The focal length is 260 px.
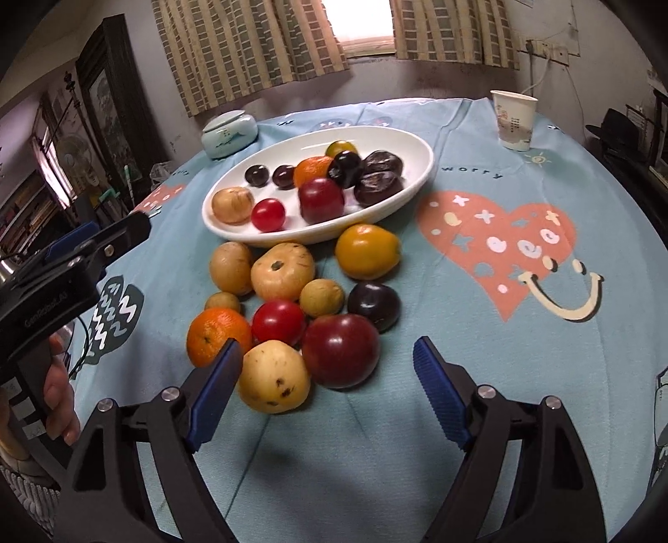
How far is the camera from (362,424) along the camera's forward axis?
0.114m

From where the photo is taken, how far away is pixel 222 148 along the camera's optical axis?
483mm

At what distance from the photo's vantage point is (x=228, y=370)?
0.095 meters

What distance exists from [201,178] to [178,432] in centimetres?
48.0

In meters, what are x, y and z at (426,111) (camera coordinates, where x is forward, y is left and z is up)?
(0.414, -0.192, 0.323)

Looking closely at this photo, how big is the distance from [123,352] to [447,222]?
32.0 cm

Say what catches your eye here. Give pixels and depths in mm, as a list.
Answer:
- white plate (418,142): 253 mm
- yellow spotted fruit (274,376): 112 mm
- pale green lidded jar (228,132): 464 mm
- big red plum (340,351): 113 mm
- yellow-orange fruit (368,251): 159 mm
- paper cup (514,121): 240 mm

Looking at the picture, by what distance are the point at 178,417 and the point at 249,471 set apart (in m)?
0.075

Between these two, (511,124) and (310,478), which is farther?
(511,124)

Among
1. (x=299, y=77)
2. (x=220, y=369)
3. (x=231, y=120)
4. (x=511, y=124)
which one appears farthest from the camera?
(x=299, y=77)

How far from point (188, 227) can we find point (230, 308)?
21.1cm

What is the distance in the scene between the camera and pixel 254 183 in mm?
305

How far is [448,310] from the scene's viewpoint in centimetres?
14.6

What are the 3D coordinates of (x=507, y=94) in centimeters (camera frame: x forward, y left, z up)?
(23.9, -26.0, 26.2)

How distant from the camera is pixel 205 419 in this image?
6.7 cm

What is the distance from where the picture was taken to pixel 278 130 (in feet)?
1.611

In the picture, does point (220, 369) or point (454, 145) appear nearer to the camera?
point (220, 369)

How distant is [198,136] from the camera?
1.211 meters
